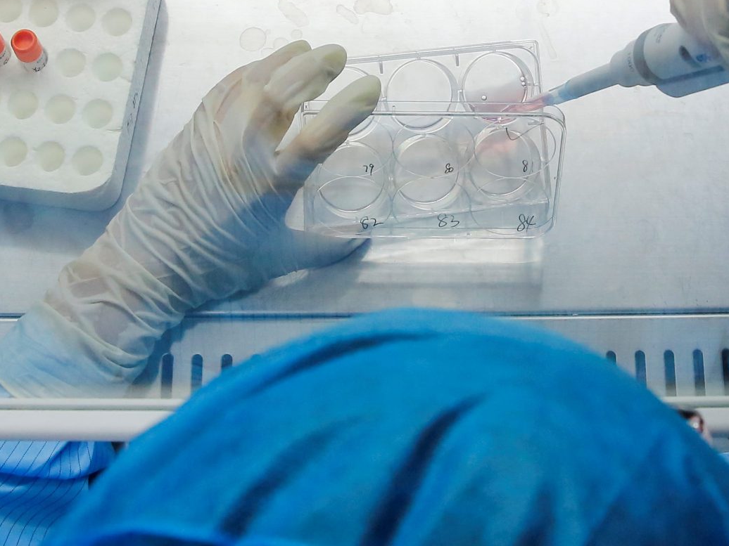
Input: Give the true size of the white latex glove at <192, 227> along its longest axis. A rough figure will do.
Output: 224 mm
Input: How far back from the lens is the white latex glove at <192, 227>? A rough figure will do.
Output: 656 mm
